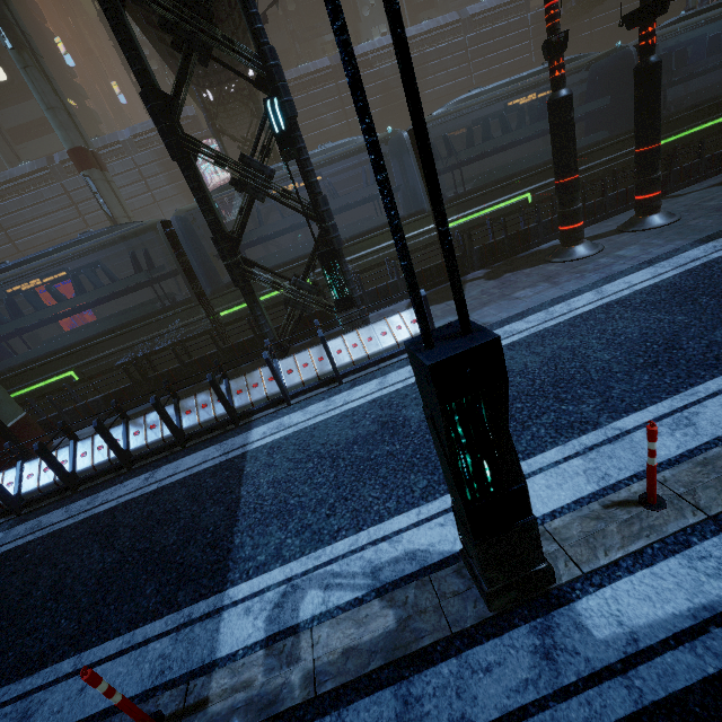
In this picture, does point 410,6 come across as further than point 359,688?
Yes

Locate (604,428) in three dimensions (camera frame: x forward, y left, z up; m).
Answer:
(4.48, -3.02, -0.83)

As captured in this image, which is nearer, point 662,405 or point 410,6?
point 662,405

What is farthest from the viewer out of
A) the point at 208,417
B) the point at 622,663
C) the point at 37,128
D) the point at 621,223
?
the point at 37,128

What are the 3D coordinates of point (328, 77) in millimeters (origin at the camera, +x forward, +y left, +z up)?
(30656, 2730, 24094)

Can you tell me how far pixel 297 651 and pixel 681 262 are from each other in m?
9.79

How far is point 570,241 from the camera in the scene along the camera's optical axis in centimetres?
994

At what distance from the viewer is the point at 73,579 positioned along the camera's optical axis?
5.27 meters

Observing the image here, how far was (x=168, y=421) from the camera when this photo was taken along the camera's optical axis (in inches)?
292

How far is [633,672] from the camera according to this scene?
253 cm

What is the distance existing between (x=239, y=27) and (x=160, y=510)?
56.2 ft

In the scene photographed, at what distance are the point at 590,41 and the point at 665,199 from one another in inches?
1341

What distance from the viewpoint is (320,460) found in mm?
5785

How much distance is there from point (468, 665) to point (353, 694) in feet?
3.21

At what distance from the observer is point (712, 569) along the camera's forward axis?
9.48 feet

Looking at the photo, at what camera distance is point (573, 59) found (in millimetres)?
12414

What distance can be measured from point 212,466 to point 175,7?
8967 millimetres

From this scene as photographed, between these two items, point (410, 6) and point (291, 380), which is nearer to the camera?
point (291, 380)

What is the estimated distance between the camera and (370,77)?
30875 mm

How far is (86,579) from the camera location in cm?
518

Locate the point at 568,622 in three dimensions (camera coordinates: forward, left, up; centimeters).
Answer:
(291, -167, -211)

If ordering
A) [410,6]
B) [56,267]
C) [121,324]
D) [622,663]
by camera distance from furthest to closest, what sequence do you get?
[410,6], [56,267], [121,324], [622,663]

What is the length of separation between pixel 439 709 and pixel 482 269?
36.9 feet
